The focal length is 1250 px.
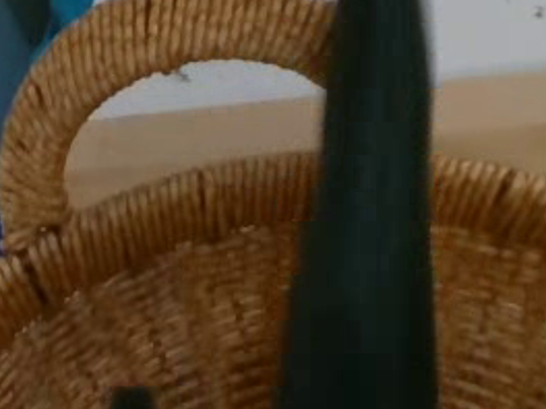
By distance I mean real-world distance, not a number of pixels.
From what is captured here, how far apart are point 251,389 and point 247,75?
135 millimetres

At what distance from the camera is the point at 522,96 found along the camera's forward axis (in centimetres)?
40.6

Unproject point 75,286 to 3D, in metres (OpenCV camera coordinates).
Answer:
(-0.054, 0.022, 0.336)

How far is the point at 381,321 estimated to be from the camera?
0.26 metres

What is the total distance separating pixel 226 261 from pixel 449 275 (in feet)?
0.20

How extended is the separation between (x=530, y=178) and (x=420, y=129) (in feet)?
0.12

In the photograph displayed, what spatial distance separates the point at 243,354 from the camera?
1.156 feet

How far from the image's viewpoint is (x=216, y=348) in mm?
351

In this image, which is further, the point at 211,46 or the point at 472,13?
the point at 472,13

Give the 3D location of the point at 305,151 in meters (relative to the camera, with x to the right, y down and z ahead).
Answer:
(0.008, -0.014, 0.333)

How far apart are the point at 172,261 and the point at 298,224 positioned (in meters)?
0.04

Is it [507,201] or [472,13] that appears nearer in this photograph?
[507,201]

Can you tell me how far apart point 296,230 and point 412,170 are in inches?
2.52

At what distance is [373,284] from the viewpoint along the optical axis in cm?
26.7

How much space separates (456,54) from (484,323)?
0.422 feet

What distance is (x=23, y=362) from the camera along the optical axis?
33.6cm

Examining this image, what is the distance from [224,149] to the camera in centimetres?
41.6

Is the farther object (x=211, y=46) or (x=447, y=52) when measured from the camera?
(x=447, y=52)

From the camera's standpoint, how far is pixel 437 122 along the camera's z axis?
0.40 meters

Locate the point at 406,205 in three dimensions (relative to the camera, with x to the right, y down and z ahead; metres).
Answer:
(0.029, 0.000, 0.281)

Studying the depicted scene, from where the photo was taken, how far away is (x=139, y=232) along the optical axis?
0.34 m
